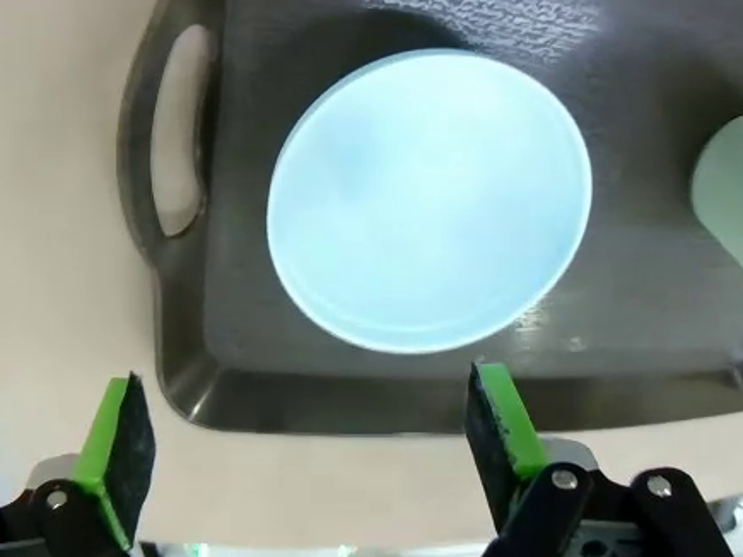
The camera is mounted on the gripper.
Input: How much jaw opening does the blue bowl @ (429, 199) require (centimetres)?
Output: 11.4 centimetres wide.
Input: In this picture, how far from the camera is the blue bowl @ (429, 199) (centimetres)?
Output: It's roughly 25.3 centimetres from the lens.
